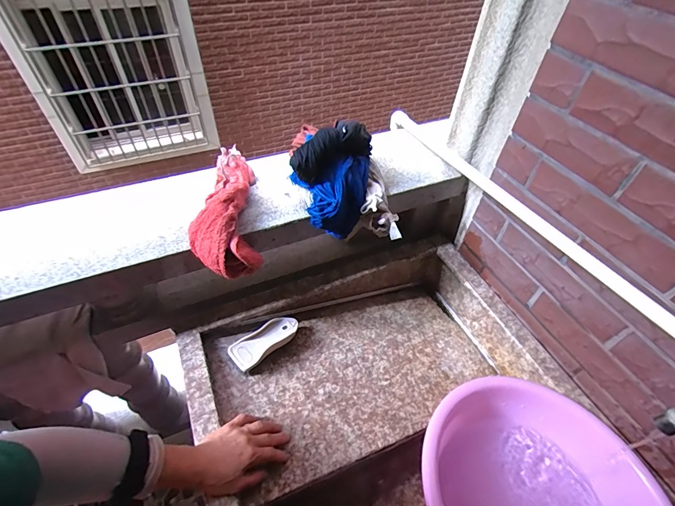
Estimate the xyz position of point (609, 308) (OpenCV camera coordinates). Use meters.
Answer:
(0.399, 0.081, 0.518)

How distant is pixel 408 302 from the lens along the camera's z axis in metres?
0.844

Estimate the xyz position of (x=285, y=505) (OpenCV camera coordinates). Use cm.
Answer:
(-9.3, 45.1, 63.3)

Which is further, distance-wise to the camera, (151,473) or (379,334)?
(379,334)

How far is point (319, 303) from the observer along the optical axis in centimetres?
77.4

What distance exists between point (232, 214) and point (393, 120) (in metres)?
0.461

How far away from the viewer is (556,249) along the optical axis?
56.8 cm

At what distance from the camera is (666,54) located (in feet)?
1.235

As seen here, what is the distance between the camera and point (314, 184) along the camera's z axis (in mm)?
549

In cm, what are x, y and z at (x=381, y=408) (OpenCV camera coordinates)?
(8.0, 28.2, 64.1)

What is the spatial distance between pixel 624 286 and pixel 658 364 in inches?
4.24

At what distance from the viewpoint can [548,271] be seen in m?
0.594

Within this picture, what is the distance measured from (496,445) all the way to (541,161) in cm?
47.0

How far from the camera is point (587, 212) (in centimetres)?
50.5

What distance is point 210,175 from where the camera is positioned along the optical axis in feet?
2.252

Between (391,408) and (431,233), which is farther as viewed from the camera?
(431,233)

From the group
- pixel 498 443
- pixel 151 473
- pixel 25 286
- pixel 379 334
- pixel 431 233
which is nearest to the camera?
pixel 151 473

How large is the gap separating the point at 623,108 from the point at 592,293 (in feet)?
0.864

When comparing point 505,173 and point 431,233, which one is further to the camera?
point 431,233

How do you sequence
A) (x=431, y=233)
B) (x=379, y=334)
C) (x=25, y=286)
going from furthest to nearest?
(x=431, y=233)
(x=379, y=334)
(x=25, y=286)

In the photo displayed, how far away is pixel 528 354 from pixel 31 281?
2.612 feet

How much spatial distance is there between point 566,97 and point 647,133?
0.113 metres

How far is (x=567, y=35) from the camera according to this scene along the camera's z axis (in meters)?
0.463
